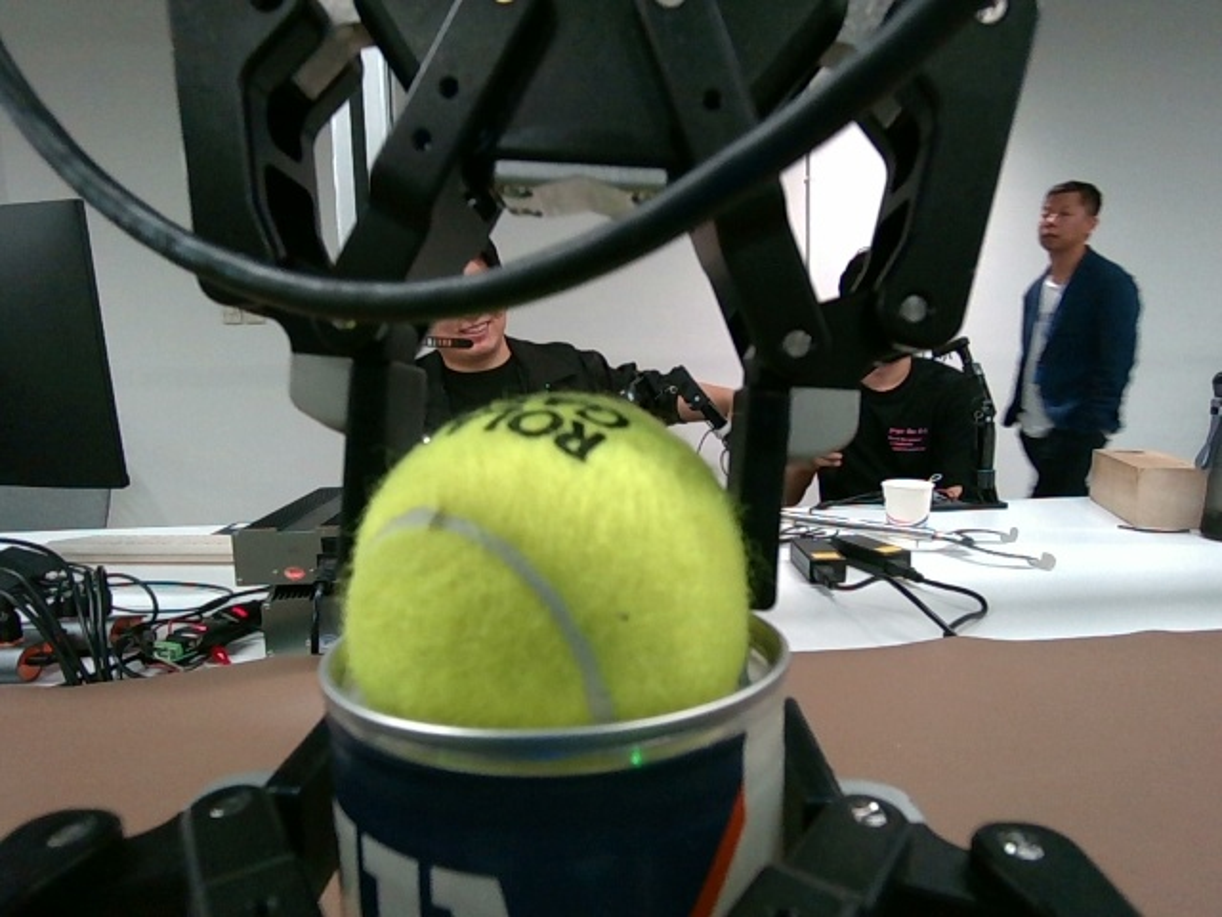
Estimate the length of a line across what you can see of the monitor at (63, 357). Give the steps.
Real size ≈ 31.7 cm
Opposite edges: (63, 201), (63, 486)
Apparent size = 486 - 201 = 285 px
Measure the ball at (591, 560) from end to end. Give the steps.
Real size ≈ 5.4 cm
Opposite edges: (352, 560), (745, 560)
Apparent size = 745 - 352 = 393 px
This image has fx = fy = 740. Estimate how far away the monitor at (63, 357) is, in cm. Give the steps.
Depth = focal length × real size / apparent size = 740 × 31.7 / 285 = 82.3 cm
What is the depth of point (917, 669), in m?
0.608
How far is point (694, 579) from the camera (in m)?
0.096
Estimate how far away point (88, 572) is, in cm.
72.2
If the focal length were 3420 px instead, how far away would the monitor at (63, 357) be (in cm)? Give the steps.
Depth = focal length × real size / apparent size = 3420 × 31.7 / 285 = 380.4 cm
